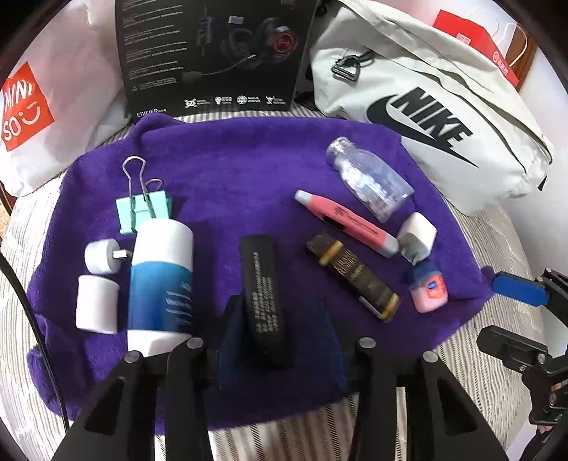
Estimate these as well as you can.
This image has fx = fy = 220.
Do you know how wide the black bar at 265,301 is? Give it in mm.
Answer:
18
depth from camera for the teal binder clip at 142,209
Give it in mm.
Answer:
129
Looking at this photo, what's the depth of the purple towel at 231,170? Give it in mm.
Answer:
173
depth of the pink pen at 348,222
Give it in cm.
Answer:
15.2
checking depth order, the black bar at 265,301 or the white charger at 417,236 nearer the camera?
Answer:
black bar
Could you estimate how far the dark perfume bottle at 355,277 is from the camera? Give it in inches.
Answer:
5.3
